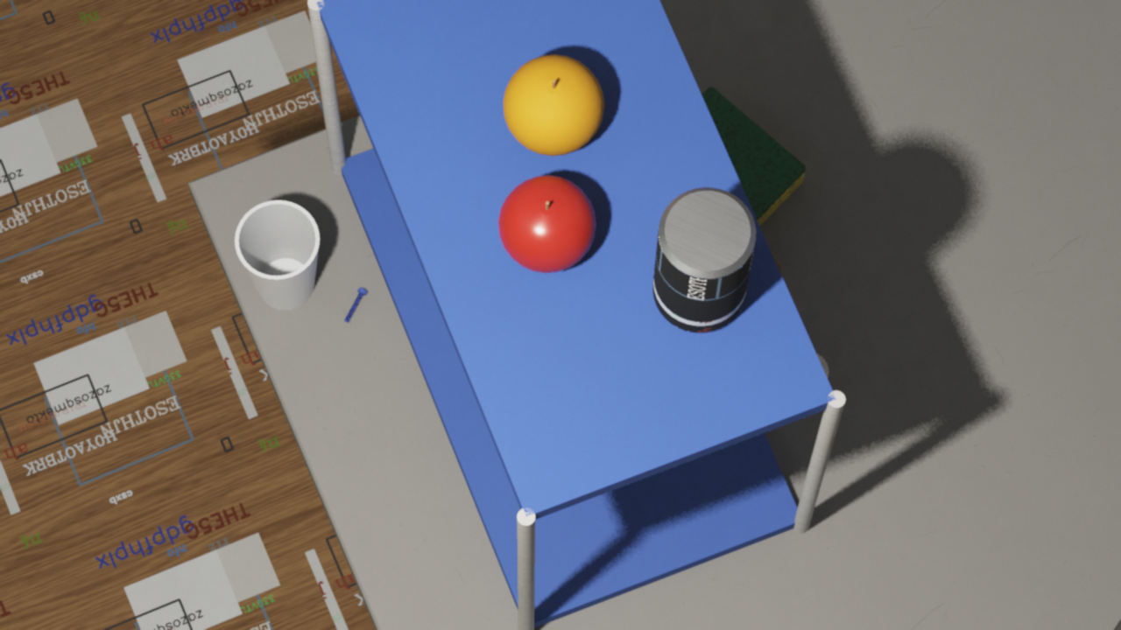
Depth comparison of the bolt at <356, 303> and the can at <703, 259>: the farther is the bolt.
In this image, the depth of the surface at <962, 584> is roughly 2.70 metres.
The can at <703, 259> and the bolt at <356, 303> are 0.53 metres apart.
